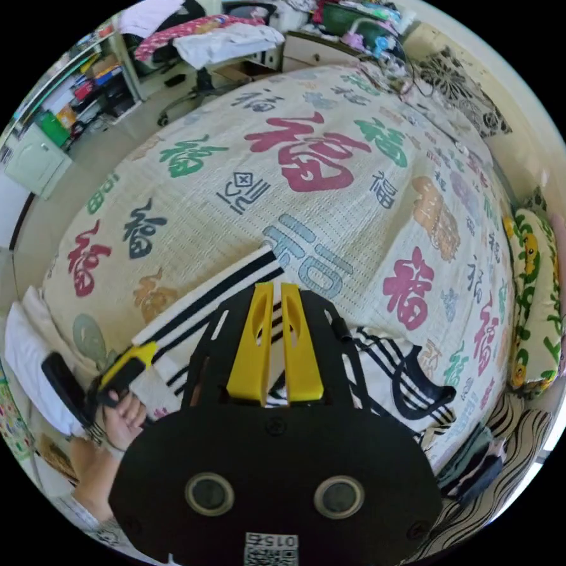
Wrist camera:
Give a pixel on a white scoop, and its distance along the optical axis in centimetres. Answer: Not visible.
Let me know the depth of point 336,235. Use centimetres. Number only. Answer: 22.5
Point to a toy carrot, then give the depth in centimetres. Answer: No toy carrot visible.
Locate the quilt and estimate the distance from the camera (centimetres). Answer: 329,139, 25.4 cm
